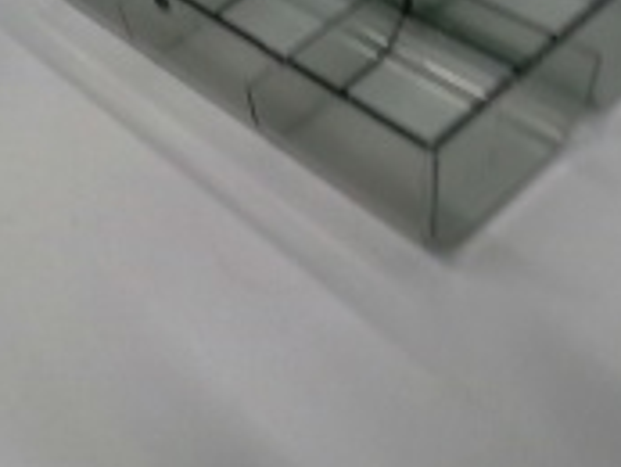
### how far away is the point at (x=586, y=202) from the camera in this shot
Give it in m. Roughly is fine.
about 0.21 meters

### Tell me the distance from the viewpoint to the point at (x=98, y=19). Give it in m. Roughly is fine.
about 0.27 meters

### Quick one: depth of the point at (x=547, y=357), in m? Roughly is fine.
about 0.18 meters

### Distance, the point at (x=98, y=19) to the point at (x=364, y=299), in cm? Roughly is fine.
about 15 centimeters

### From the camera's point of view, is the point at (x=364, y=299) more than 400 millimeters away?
no

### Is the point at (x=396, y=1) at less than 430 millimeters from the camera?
yes

